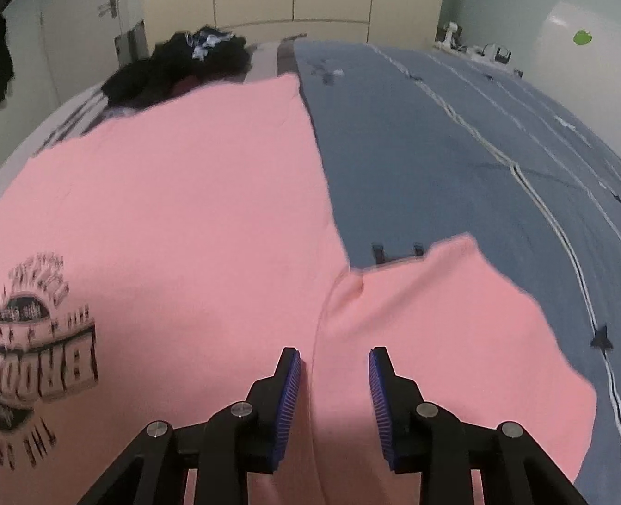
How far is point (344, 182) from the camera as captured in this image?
23.5 cm

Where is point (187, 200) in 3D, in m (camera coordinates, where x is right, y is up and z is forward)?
(-0.104, 0.045, 0.223)

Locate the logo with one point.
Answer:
[32,345]

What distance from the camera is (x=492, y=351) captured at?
0.134 metres

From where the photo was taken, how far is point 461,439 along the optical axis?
5.5cm

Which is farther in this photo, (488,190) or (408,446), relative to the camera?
(488,190)

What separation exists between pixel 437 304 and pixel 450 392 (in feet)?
0.171

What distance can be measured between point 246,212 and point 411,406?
0.174 metres

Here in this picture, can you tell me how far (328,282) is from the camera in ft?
0.506

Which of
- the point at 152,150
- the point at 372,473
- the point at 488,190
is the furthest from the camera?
the point at 152,150

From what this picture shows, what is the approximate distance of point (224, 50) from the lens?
17.92 inches

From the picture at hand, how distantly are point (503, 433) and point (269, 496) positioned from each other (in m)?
0.099

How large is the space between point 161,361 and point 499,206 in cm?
29.6

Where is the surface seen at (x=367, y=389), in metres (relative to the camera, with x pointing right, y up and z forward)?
(0.027, -0.064, 0.123)

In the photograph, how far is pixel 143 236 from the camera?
19.9cm

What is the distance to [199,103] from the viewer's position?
0.365 meters

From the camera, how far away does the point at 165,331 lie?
146 mm

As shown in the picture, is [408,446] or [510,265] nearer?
[408,446]
